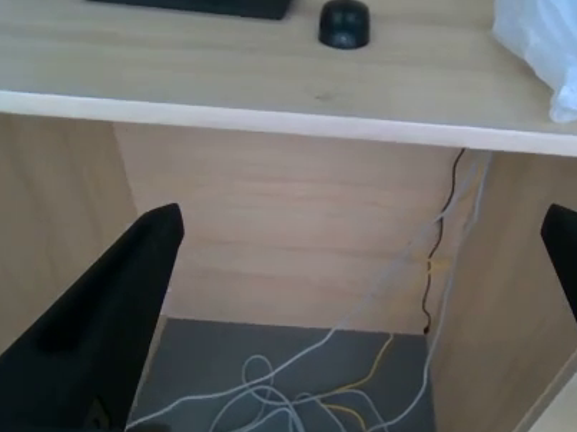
[request] Guess how far the surface at (x=272, y=115) is from the lens. [millimetres]
[reply] 365 millimeters.
[request] Identify whichever of the surface at (x=66, y=25) and the surface at (x=486, y=424) lies farther from the camera.
[reply] The surface at (x=486, y=424).
[request] How far back from the lens is the surface at (x=324, y=346)? [millimetres]
[reply] 1274 millimeters.
[request] What distance is there between the surface at (x=486, y=424) and the surface at (x=175, y=375)? [millimetres]
[reply] 786 millimeters.
